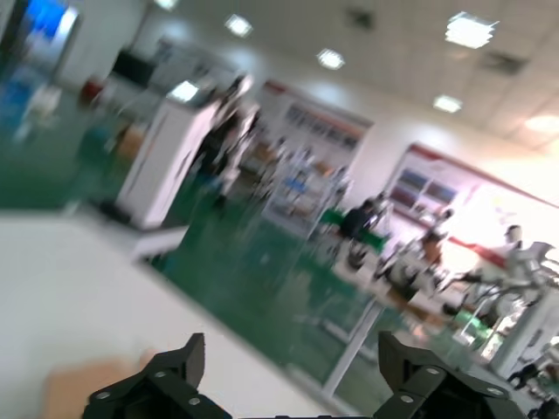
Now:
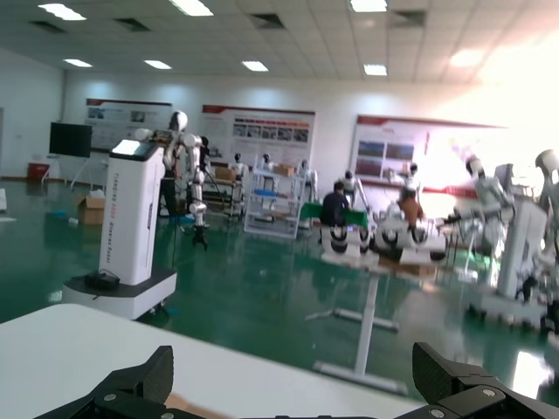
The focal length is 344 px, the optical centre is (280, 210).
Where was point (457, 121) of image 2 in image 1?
[509, 184]
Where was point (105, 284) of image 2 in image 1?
[117, 215]
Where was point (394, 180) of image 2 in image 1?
[423, 218]
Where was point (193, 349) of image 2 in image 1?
[183, 312]
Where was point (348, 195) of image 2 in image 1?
[373, 216]
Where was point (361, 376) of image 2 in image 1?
[328, 395]
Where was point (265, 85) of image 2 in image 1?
[333, 82]
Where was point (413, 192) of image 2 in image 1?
[438, 237]
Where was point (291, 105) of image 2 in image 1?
[351, 110]
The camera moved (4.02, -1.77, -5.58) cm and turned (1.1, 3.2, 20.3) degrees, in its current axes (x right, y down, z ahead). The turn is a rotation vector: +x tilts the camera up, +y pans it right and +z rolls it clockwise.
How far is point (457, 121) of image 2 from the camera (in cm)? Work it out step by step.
In image 1: (509, 184)
Lens distortion: small
Without the rotation = (509, 184) rotated by (-1.1, -3.2, -20.3) degrees = (461, 120)
Shift in x = 461 − 457 = 4 px, too small to triangulate
Depth by eye ≈ 530.7 cm
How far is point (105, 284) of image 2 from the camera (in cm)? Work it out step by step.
In image 1: (117, 215)
Lens distortion: small
Without the rotation = (117, 215) rotated by (-1.1, -3.2, -20.3) degrees = (106, 283)
Shift in x = 106 − 105 = 1 px, too small to triangulate
Depth by eye ≈ 203.9 cm
